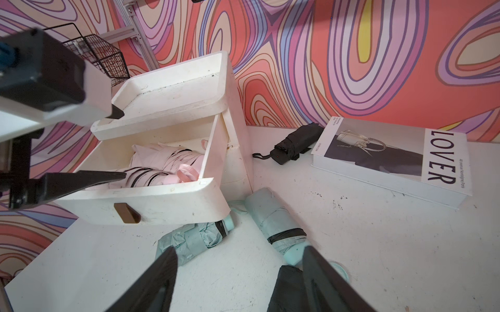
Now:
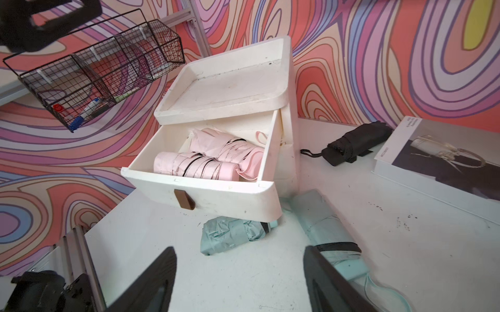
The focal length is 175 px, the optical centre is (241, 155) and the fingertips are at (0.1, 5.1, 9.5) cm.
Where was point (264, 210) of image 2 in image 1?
[210, 209]
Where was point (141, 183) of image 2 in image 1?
[76, 204]
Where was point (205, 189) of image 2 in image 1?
[147, 197]
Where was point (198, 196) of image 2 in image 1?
[142, 207]
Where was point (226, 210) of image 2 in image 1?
[174, 217]
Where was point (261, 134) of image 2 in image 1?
[207, 140]
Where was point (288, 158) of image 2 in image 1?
[236, 160]
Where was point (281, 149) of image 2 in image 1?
[228, 152]
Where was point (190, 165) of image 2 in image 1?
[136, 182]
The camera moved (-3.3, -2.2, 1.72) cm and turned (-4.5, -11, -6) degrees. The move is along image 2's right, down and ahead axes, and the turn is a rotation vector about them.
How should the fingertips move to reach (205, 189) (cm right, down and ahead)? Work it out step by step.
Match in image 1: (147, 197)
Lens distortion: small
Corrected for the turn = (147, 197) rotated by (4.5, 11, 6) degrees = (185, 173)
Parallax in x = 185 - 205 = -20 px
Pixels from centre = 185 - 241 = -56 px
Depth = (focal length * move right - pixels from centre * move ahead) / parallax = (175 * (-3.3) - (-56) * 1.72) / (-20) = (-577.5 - (-96.32)) / (-20) = -481.18 / (-20) = 24.1 cm
Right of the camera ~ -5.0 cm
Down from the camera ~ 4.4 cm
From the fingertips = (right, down, depth) - fingertips = (-5.0, 4.4, 24.1) - (0.1, 5.1, 9.5) = (-5.1, -0.7, 14.6) cm
If I closed now, would that point be between the fingertips? no
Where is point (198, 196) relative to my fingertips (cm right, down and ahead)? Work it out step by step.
Match in image 1: (142, 207)
Lens distortion: small
Corrected for the turn = (142, 207) rotated by (4.5, 11, 6) degrees = (180, 181)
Parallax in x = 180 - 198 = -18 px
Pixels from centre = 180 - 241 = -61 px
Depth = (focal length * move right - pixels from centre * move ahead) / parallax = (175 * (-3.3) - (-61) * 1.72) / (-18) = (-577.5 - (-104.92)) / (-18) = -472.58 / (-18) = 26.3 cm
Right of the camera ~ -6.4 cm
Down from the camera ~ 5.8 cm
From the fingertips = (right, down, depth) - fingertips = (-6.4, 5.8, 26.3) - (0.1, 5.1, 9.5) = (-6.5, 0.7, 16.8) cm
If I closed now, would that point be between the fingertips? no
